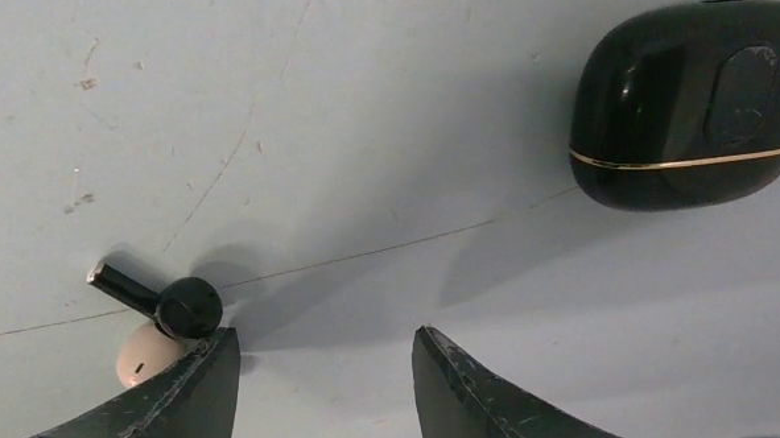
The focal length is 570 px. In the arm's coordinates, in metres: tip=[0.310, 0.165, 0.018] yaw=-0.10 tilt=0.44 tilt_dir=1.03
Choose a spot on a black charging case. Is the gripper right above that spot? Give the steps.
Black charging case: pixel (705, 75)
Where the gripper would land: (320, 325)
Error right in the picture ≈ 0.077 m
Error up in the picture ≈ 0.066 m
Picture right, in the arm's axes = (cos(yaw), sin(yaw)) = (cos(-0.10), sin(-0.10)) = (0.995, -0.100)
Picture up, in the arm's axes = (-sin(yaw), cos(yaw)) = (0.100, 0.995)
Move = error right × picture right + error up × picture up = 0.077 × (0.995, -0.100) + 0.066 × (0.100, 0.995) = (0.083, 0.058) m
Target = tip + move = (0.310, 0.165) + (0.083, 0.058) = (0.393, 0.223) m
Length of the move = √(0.083² + 0.058²) = 0.101 m
Lined up (within 0.02 m)? 0.101 ≥ 0.02, so no
